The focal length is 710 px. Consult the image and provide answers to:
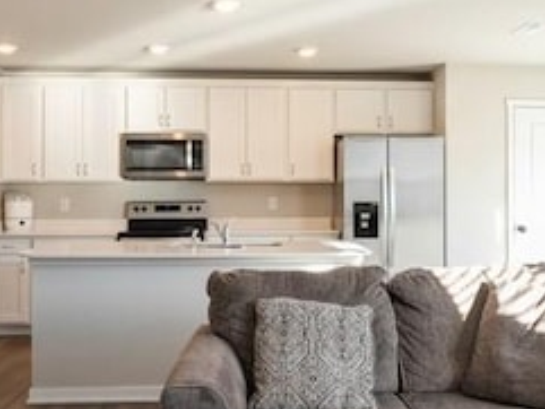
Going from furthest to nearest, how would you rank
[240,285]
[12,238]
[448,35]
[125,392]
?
1. [12,238]
2. [448,35]
3. [125,392]
4. [240,285]

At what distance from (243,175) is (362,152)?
3.65ft

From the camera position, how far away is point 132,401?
4.11 metres

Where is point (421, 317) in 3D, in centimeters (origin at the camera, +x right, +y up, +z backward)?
(60, -45, -283)

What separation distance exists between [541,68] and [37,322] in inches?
181

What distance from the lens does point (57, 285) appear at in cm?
410

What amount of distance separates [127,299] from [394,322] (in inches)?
72.4

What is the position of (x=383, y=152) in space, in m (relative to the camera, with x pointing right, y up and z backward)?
(0.94, 0.44, -5.88)

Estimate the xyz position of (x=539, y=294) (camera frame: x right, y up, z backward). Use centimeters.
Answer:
(102, -34, -268)

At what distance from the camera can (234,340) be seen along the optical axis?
2.74 metres

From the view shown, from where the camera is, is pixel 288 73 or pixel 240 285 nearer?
pixel 240 285

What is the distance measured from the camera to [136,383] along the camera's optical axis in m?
4.14

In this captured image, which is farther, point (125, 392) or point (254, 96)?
point (254, 96)

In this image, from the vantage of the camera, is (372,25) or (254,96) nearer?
(372,25)

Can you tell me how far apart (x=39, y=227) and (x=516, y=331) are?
4.71m

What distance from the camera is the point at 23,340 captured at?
598cm

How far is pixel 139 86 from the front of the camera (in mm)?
6226

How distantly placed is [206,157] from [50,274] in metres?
2.39

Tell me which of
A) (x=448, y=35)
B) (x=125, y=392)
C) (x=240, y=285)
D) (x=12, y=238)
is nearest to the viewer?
(x=240, y=285)

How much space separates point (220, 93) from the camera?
6.25 metres

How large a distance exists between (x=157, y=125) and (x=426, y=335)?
13.1ft

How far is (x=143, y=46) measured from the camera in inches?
209

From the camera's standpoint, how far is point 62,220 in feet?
21.1
